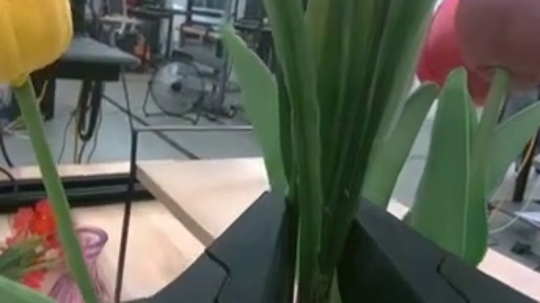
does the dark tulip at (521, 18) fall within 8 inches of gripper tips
Yes
